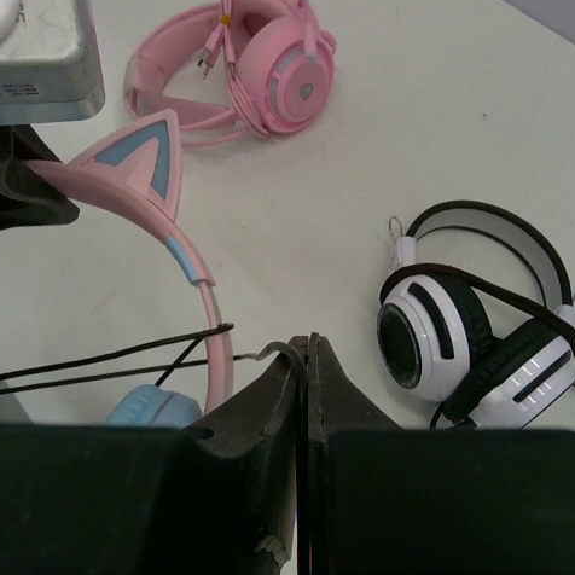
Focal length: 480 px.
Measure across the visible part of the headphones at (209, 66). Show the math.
True span ≈ 21.5 cm
Endpoints: (128, 66), (334, 66)
Span in pixels = 334 − 128 = 206 px
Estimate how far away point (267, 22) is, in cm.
46.1
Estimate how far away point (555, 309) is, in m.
0.399
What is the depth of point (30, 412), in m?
0.390
